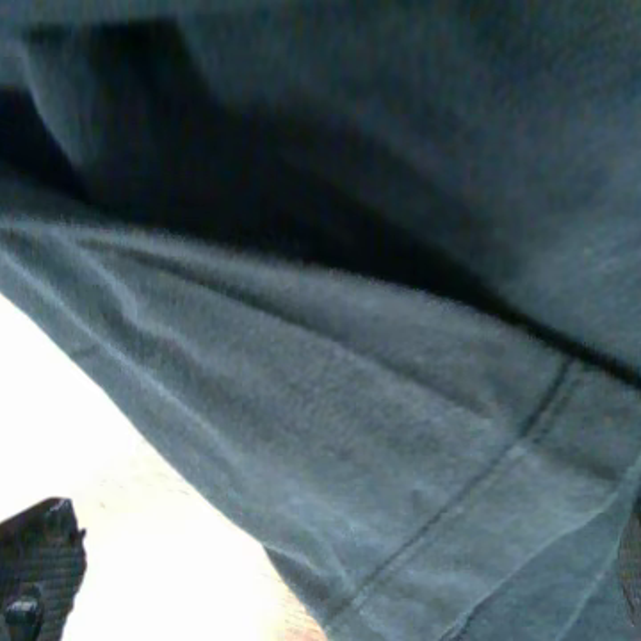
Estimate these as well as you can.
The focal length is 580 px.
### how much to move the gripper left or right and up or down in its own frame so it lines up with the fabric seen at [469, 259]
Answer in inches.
In the tool frame, pointing the fingers straight at the fabric seen at [469, 259] calls for a shift of 1.1 inches to the right and 1.0 inches up.

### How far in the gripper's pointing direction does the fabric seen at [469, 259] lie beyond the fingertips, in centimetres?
Estimated 6.4 centimetres.

